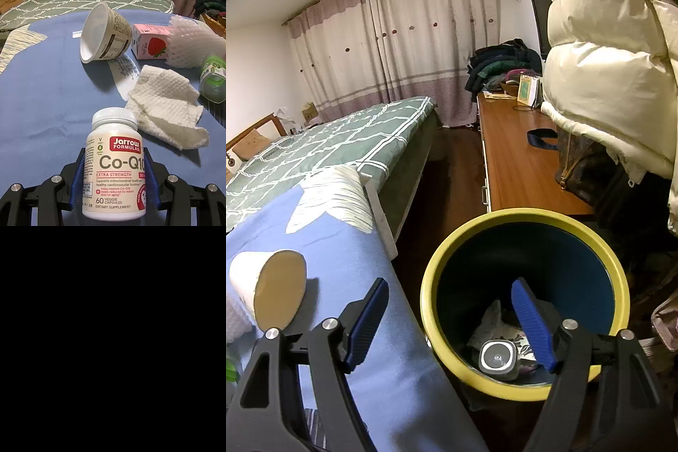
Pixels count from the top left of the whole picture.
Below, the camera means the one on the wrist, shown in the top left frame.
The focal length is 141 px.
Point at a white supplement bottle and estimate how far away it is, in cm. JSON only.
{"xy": [114, 168], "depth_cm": 8.3}
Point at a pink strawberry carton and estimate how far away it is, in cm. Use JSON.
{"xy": [147, 41], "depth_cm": 17.7}
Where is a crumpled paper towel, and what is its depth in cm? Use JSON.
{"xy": [168, 107], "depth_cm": 14.8}
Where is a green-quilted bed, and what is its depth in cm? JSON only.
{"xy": [68, 4], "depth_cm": 101.1}
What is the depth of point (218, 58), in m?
0.157
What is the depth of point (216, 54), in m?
0.180
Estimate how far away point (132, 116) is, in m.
0.115
